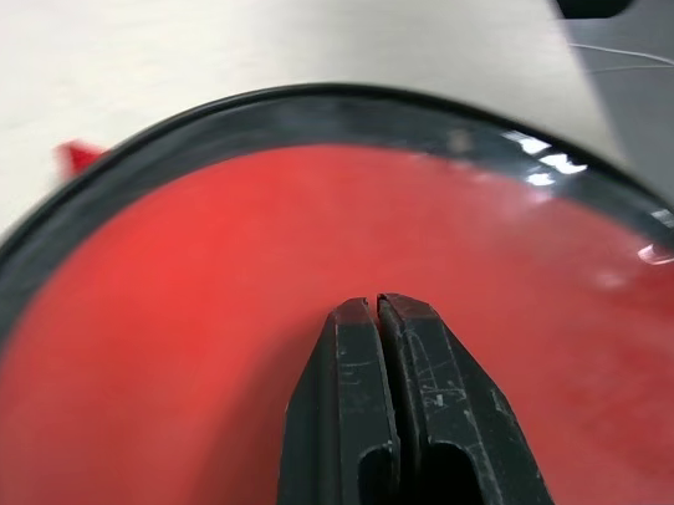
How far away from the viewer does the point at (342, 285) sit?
114 mm
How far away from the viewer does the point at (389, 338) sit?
79 mm
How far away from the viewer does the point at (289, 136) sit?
144 mm
